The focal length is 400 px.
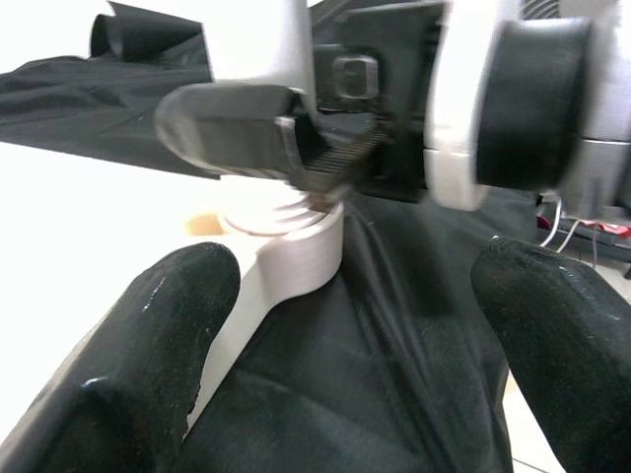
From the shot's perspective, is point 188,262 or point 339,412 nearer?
point 188,262

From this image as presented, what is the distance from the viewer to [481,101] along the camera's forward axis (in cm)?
9.3

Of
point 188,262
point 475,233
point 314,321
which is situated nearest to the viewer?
point 188,262

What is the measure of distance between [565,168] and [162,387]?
0.317 ft

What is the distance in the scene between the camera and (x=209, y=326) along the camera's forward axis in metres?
0.08

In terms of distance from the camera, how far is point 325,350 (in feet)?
0.47

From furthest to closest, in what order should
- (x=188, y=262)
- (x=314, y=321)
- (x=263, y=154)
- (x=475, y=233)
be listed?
(x=475, y=233)
(x=314, y=321)
(x=263, y=154)
(x=188, y=262)

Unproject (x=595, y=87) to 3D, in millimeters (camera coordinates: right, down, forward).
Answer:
(58, -32, 84)

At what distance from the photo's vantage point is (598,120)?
85mm

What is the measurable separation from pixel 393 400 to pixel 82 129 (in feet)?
1.03

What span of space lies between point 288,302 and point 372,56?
0.323ft

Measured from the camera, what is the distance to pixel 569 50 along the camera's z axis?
3.42 inches

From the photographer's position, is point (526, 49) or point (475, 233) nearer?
point (526, 49)

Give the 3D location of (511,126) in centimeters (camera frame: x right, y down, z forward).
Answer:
(4.5, -2.6, 9.3)

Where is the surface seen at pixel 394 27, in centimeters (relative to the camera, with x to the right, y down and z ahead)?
(1.9, -5.3, 10.1)

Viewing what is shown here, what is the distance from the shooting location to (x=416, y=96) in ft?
0.33

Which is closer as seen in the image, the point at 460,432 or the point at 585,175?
the point at 585,175

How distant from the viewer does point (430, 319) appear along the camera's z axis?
0.15m

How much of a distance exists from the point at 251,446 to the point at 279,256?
61mm

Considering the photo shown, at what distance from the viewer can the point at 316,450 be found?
0.376ft

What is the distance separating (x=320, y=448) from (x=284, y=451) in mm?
10

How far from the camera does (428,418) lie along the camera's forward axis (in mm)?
121
